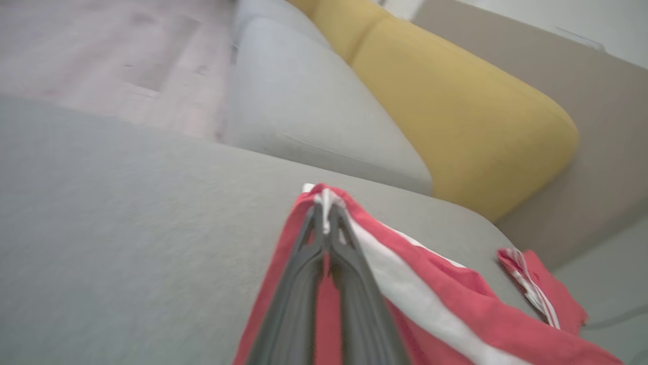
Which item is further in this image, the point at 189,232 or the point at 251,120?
the point at 251,120

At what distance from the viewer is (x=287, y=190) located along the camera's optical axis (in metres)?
0.311

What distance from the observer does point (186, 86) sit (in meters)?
1.069

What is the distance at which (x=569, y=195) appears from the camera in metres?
0.735

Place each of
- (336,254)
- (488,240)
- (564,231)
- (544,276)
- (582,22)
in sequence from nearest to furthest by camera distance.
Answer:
(336,254), (544,276), (488,240), (564,231), (582,22)

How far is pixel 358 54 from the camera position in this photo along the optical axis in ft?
4.711

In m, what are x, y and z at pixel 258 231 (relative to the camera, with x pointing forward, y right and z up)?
(0.241, -0.064, -0.037)

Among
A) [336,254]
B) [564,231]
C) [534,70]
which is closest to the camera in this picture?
[336,254]

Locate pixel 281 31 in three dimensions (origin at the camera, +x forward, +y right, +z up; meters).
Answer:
(1.067, -0.188, 0.711)

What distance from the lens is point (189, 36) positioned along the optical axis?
1490mm

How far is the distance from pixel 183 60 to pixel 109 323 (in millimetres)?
1449

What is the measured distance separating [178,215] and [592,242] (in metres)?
1.126

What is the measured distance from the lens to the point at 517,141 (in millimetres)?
640

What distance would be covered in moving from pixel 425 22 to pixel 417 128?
0.962 metres

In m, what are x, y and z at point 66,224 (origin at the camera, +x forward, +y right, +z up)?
(0.168, -0.184, -0.022)

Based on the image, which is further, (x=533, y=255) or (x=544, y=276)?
(x=533, y=255)

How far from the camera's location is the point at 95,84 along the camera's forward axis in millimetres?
816

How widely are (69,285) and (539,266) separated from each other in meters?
0.678

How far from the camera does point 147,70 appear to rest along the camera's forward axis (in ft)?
3.342

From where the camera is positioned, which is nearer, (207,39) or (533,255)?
(533,255)

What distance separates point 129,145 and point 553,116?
2.924 feet

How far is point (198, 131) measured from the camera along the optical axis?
90.0 cm

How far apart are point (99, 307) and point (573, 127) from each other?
3.336 feet
